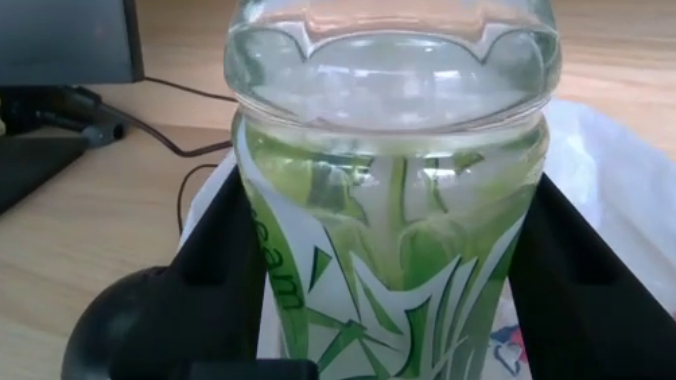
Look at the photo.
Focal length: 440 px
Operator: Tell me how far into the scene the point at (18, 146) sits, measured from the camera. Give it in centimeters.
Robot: About 46.4cm.
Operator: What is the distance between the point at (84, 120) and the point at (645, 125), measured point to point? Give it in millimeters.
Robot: Roughly 568mm in a straight line.
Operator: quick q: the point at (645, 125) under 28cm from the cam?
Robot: No
